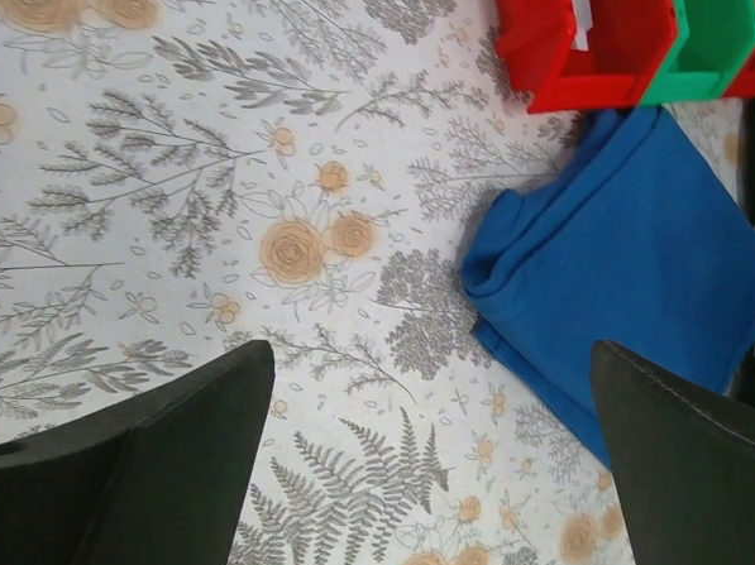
Query: my fingertips and the blue cloth seen at column 619, row 257, less than 30 inches apart? True or false?
Result: true
Query: Relative to my fingertips, how far to the side is the floral cloth seen at column 216, row 143? Answer in inches. Count right as positive.
Result: -5.0
Query: How far forward, along the gripper's axis, is the floral cloth seen at column 216, row 143 from the tips of the jaws? Answer in inches.
Result: 7.0
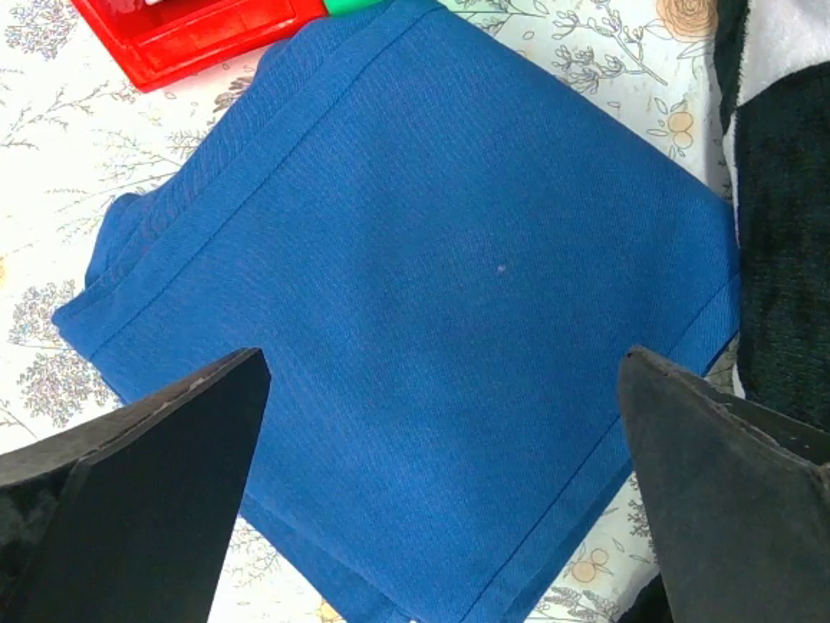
Query: my fingertips and the blue cloth seen at column 417, row 227, less than 4 inches apart? True or false?
Result: false
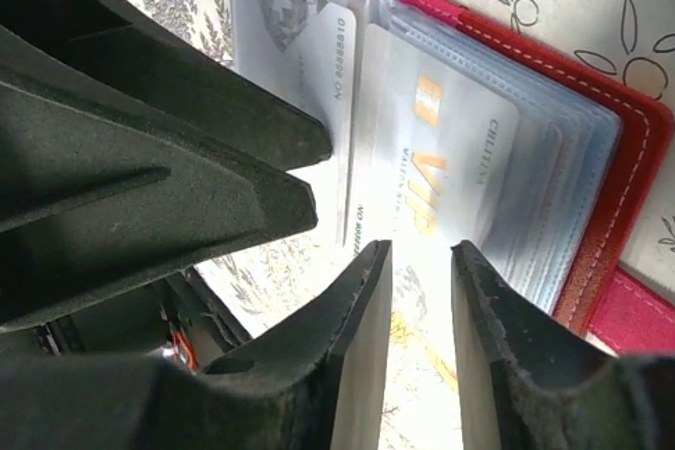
Query: my fingertips and the small red folding card holder seen at column 649, row 127, less than 4 inches apart? True or false?
Result: true
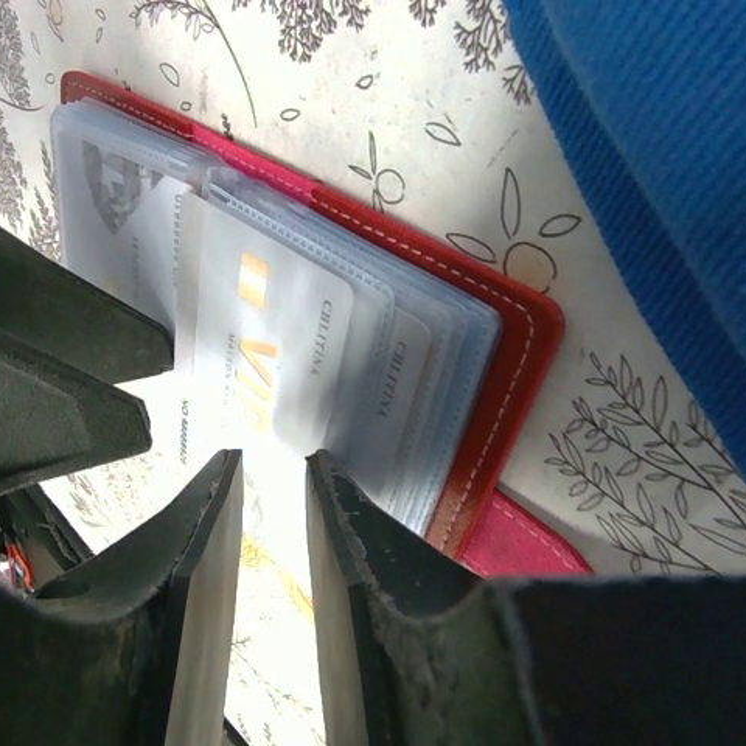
Query: my fingertips and the blue cloth seen at column 739, row 109, less than 2.4 inches apart? True or false?
Result: false
